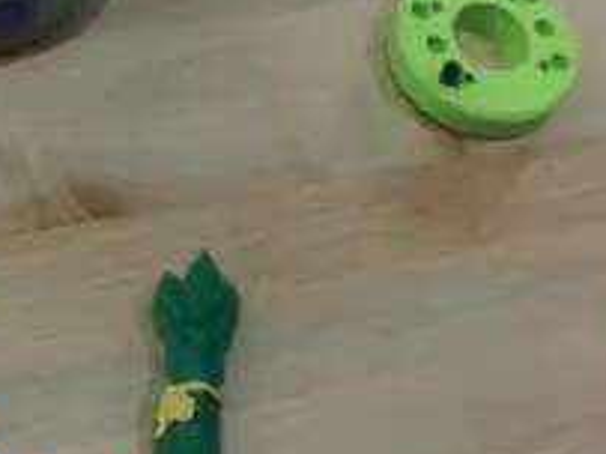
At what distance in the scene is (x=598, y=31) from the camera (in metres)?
0.572

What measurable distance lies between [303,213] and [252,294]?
0.046 m

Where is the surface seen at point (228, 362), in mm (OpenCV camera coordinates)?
(-30, 55, 436)

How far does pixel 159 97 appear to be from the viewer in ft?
1.584

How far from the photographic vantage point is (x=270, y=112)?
0.496m

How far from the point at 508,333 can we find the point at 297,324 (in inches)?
3.68

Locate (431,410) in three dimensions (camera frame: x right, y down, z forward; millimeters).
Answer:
(51, 75, 452)

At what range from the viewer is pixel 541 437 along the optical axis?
462 millimetres

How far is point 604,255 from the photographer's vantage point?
0.512 meters

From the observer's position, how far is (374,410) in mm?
445

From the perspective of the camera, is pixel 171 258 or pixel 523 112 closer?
pixel 171 258

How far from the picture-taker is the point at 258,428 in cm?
42.7

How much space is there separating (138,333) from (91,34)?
5.71 inches

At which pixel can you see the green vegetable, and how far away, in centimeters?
(189, 389), 40.1 centimeters

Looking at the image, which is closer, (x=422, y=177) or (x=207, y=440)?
(x=207, y=440)

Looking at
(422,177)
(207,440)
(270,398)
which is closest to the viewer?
(207,440)

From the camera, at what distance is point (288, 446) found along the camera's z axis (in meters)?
0.427

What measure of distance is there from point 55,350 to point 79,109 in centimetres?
11.3
